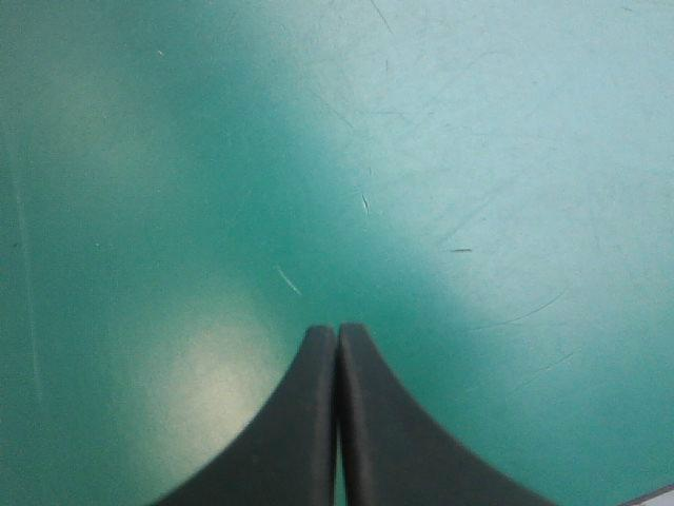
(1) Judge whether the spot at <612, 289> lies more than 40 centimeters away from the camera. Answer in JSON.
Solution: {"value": false}
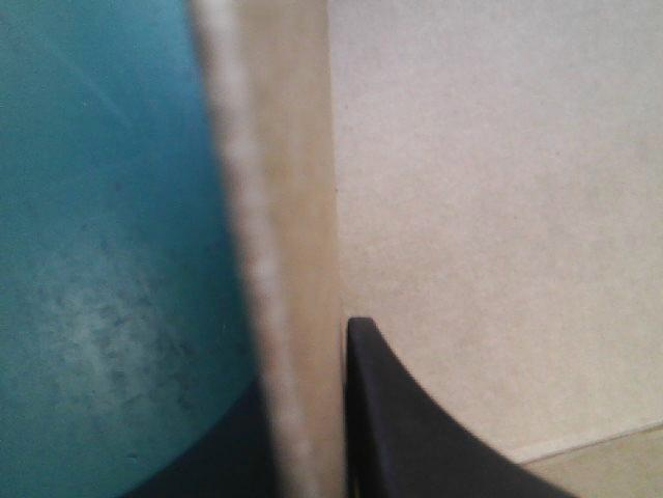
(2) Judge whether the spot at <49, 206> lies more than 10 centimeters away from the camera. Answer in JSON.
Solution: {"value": true}
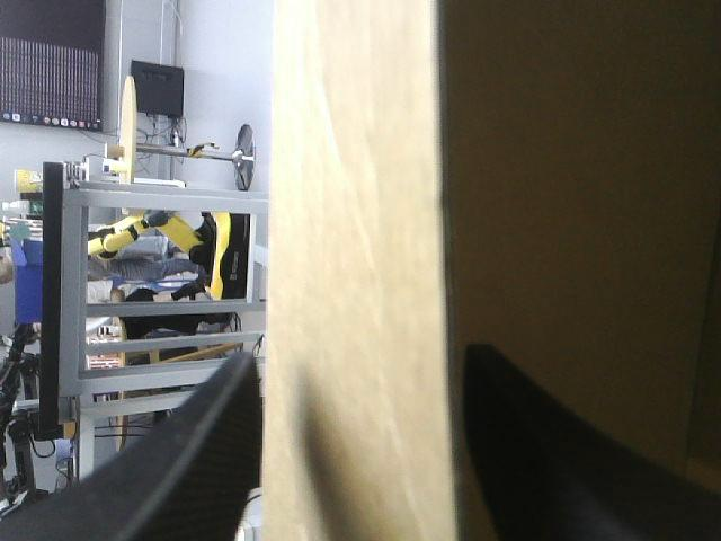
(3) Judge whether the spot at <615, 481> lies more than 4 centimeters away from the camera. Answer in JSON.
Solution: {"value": true}
